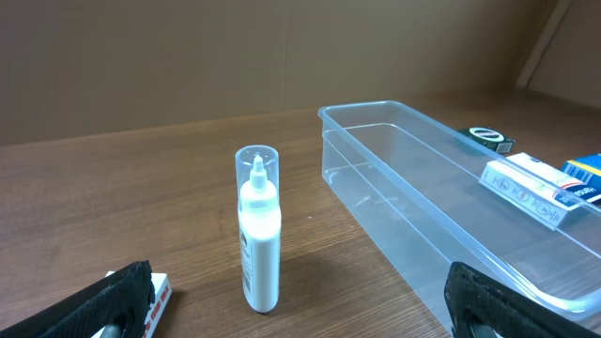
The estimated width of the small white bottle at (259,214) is 28 millimetres.
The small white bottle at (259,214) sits 207 millimetres from the camera.
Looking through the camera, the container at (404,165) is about 437 millimetres away.
